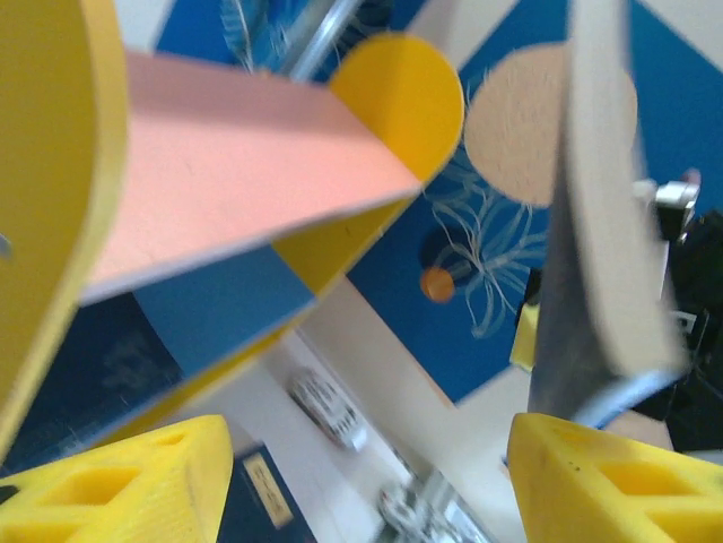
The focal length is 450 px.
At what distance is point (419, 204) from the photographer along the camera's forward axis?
774mm

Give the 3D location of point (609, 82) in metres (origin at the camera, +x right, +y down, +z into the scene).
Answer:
(0.046, -0.035, 0.082)

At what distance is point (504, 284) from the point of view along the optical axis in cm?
73.4

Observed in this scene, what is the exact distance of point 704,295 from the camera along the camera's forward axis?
295mm

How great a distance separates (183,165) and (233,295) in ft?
1.13

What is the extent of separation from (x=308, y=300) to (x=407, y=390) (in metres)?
0.29

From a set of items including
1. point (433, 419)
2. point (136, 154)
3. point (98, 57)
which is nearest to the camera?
point (98, 57)

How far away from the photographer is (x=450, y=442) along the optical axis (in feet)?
2.78

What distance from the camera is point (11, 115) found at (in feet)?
0.52

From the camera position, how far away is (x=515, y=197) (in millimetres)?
696

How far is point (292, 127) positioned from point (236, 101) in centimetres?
6.3

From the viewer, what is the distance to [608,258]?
7.2cm

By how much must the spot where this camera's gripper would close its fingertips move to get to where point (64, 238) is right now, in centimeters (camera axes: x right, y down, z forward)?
(-11.6, -4.7, 7.5)

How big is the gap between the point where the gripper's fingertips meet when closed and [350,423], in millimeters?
698

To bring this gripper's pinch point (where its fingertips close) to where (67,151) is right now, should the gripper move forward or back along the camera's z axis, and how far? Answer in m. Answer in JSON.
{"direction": "forward", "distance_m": 0.061}

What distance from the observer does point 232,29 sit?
0.66 metres

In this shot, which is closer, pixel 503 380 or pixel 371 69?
pixel 371 69

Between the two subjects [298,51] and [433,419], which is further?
[433,419]

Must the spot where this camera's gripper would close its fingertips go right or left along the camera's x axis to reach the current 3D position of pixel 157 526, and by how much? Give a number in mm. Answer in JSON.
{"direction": "left", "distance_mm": 31}

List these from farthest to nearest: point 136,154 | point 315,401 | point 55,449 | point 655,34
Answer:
point 315,401
point 655,34
point 55,449
point 136,154

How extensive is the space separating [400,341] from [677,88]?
573mm

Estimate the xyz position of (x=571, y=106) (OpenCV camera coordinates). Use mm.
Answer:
(39, -31, 83)

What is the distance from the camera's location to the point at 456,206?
2.440ft

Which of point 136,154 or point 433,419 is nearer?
point 136,154

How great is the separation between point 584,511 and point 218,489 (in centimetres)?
6.6

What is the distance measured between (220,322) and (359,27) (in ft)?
1.77

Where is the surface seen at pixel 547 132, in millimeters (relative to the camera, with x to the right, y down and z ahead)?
(275, -205, 657)
